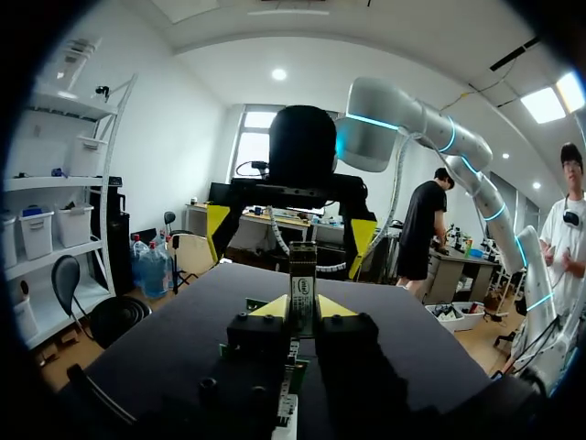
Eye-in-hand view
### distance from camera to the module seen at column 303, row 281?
12.1cm.

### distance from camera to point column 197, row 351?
22.6cm.

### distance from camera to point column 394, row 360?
26.4cm.

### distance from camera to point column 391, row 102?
22.9cm.

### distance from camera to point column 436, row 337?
31.9cm.

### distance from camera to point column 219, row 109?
267.0cm.

